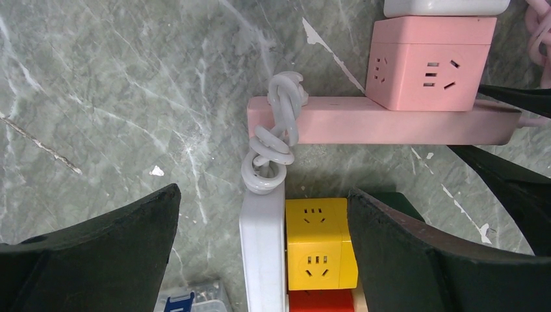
Question: Should someone behind the camera, looking the same way, grab the pink plug-in cube at (429, 49) with their right or left hand to avoid reaching across their body?
Answer: Right.

Question: Taking error as where the robot ended minus where it should be, in image x increasing rightward: if it should be at the pink power strip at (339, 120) but ended at the pink plug-in cube at (429, 49), is the error positive or negative?
Answer: Positive.

Question: Which edge of the yellow cube at (322, 266), right or left as the camera sees it, should a person grab to hold it at the end nearest the gripper?
Answer: Left.

Question: To drag a selection box from the center of the yellow cube at (322, 266) to the center of the pink power strip in top-origin pixel coordinates, would the y displacement be negative or positive?
Answer: Negative.

Question: Shifting the gripper to the camera's left: is that moving closer to the pink power strip?
Answer: No.

